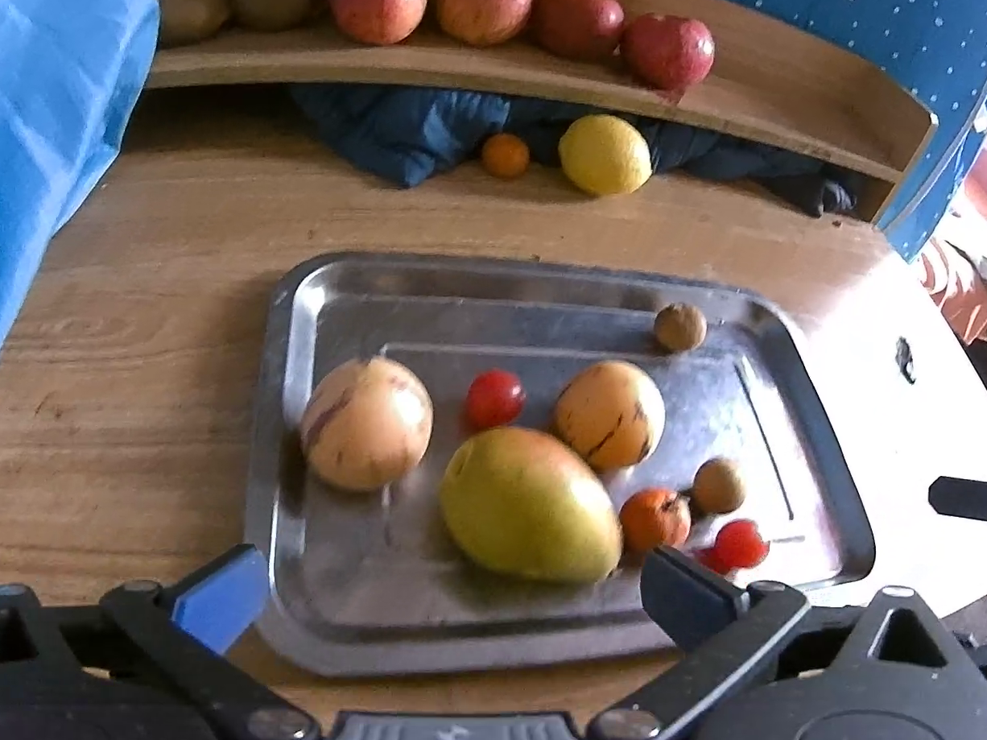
- the pale round fruit near (365, 423)_width: 2.0 inches
- estimated depth of the lemon: 14.0 inches
- the metal tray near (374, 591) / the lemon near (602, 150) distance: 11.9 inches
